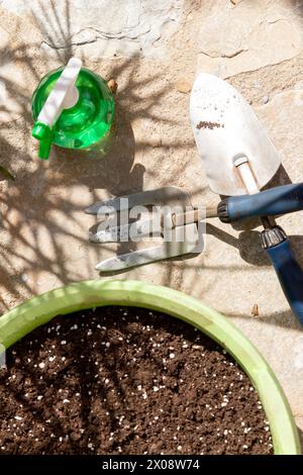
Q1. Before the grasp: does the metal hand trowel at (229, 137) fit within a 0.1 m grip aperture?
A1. yes

